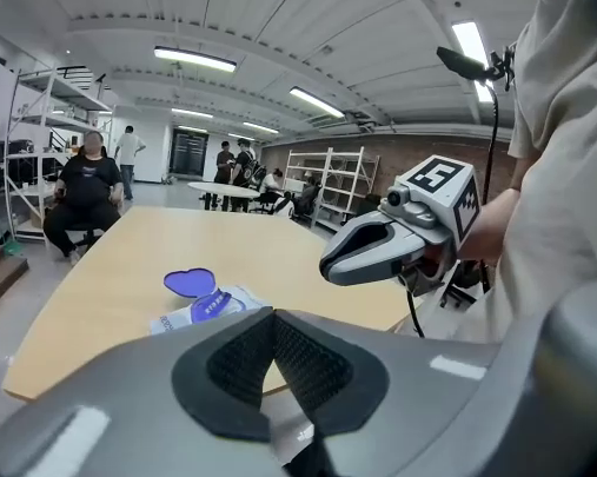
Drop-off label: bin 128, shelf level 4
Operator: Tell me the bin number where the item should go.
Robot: The item should go in bin 128.
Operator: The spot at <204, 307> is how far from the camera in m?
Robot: 0.27 meters.
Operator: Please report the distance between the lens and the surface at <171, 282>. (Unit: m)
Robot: 0.28 meters.
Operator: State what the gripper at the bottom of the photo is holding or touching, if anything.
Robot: The gripper doesn't appear to be holding anything.
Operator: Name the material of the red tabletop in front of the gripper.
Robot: The tabletop is light tan, and looks like wood.
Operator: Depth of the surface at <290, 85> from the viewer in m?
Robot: 2.90 meters.
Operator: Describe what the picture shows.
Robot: A gripper's view over a light wooden table with a purple heart-shaped item and a purple-and-white item on it, with a second hand-held gripper at the right and several people and shelves in the room behind.
